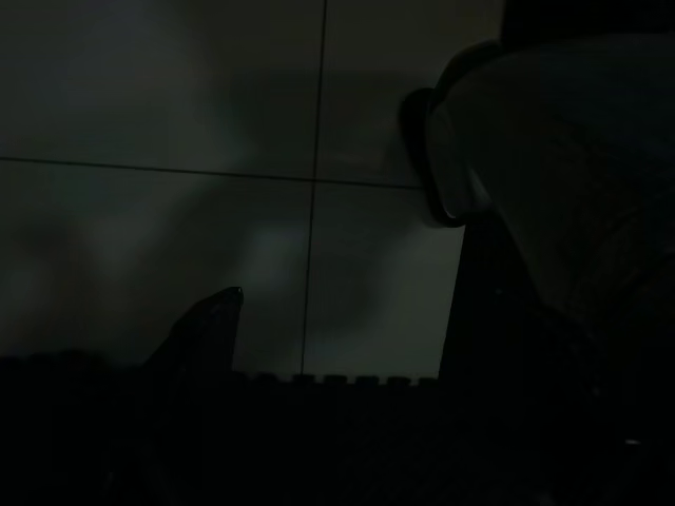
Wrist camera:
**Question:** I need to know if pixel (342, 139) is closer than 20 cm to the camera.
**Answer:** no

**Question:** Quick one: depth of pixel (199, 310) in cm? Digits only.
**Answer:** 9.2

**Question:** need distance pixel (331, 261) to pixel (310, 55)
[cm] Digits only.
**Answer:** 27.0

**Question:** Guess how far pixel (369, 286) is from the lens. [cm] Digits only.
**Answer:** 61.6

